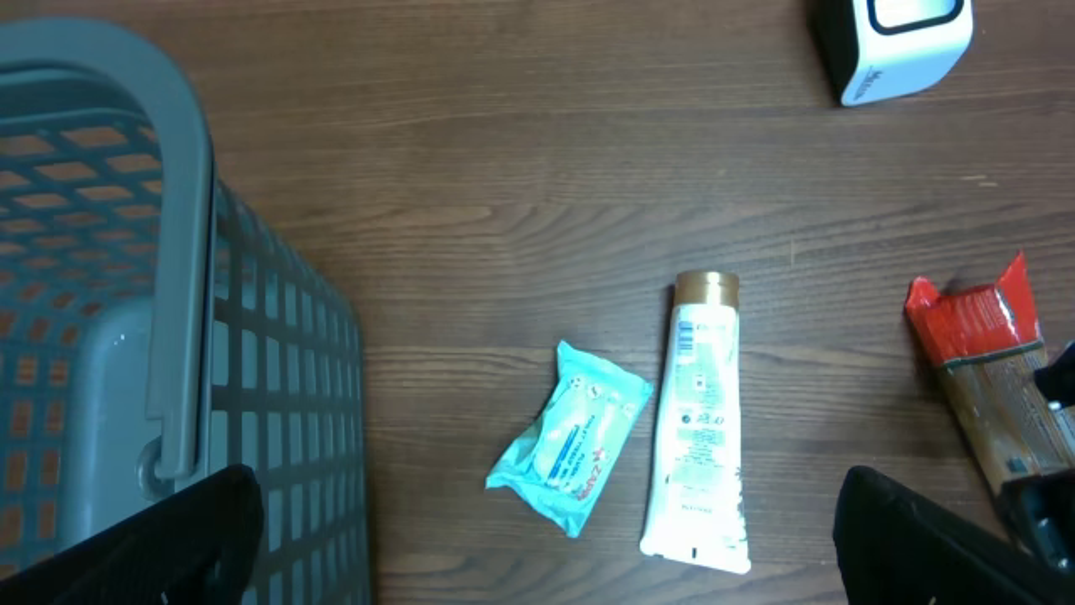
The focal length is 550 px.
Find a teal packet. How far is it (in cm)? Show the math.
Pixel: (555, 464)
Opposite edges: (532, 506), (610, 363)
Apparent size = sqrt((610 - 532)^2 + (506 - 363)^2) = 163 px
Physical size: about 12.2 cm
Depth = focal length * physical size / apparent size = 550 * 12.2 / 163 = 41.2 cm
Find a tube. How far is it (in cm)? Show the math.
Pixel: (696, 523)
Opposite edges: (695, 271), (695, 563)
Apparent size = 563 - 271 = 292 px
Physical size: about 21.2 cm
Depth = focal length * physical size / apparent size = 550 * 21.2 / 292 = 39.9 cm
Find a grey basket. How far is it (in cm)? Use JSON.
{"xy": [180, 345], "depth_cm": 17.1}
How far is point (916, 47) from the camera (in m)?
0.416
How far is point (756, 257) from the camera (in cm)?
45.2
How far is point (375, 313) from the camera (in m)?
0.464
